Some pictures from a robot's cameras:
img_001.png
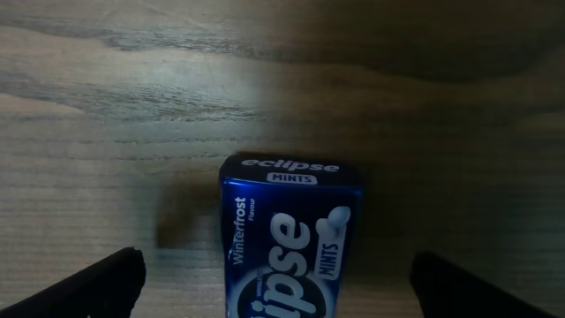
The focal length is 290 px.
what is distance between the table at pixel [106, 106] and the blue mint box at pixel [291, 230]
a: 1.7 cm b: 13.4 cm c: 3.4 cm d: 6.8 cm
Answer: d
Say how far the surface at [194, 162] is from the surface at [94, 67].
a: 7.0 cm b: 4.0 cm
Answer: b
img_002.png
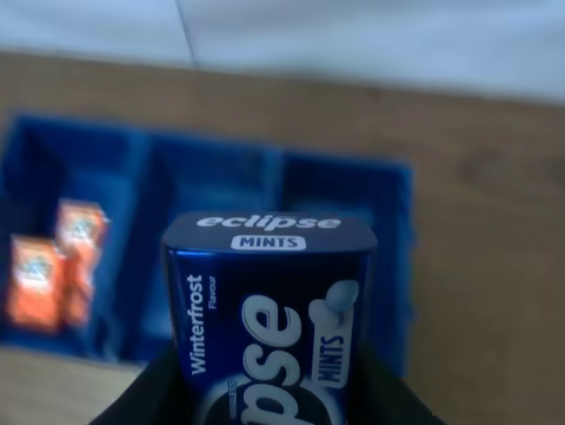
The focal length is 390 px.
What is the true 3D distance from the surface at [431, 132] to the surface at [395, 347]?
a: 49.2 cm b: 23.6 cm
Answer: b
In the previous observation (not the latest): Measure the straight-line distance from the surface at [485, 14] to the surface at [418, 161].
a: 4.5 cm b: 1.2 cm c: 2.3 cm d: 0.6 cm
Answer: a
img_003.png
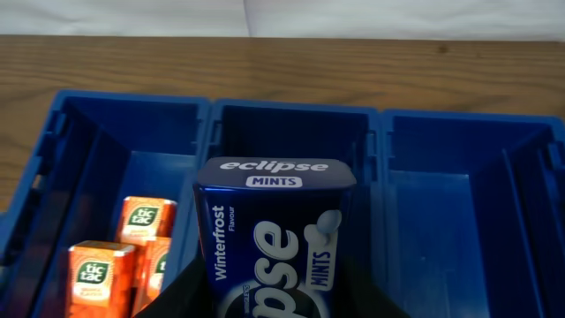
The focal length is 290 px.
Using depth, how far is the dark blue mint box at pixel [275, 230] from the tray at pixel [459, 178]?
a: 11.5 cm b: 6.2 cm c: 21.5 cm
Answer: c
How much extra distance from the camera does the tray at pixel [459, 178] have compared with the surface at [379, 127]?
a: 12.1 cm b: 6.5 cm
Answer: b
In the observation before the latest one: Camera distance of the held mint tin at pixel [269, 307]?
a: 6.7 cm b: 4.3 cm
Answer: a
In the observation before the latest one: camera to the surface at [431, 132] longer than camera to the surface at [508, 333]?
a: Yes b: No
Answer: a
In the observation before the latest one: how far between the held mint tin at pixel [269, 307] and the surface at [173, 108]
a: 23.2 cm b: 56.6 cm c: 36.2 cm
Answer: c
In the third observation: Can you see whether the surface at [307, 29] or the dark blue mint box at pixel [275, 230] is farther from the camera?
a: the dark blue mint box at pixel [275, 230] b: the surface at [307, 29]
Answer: b
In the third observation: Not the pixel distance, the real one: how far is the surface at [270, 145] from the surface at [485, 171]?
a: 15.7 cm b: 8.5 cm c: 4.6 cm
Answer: a
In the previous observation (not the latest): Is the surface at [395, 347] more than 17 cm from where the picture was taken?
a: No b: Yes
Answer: b
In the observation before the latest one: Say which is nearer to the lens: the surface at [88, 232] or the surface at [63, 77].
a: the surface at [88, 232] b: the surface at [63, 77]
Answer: a
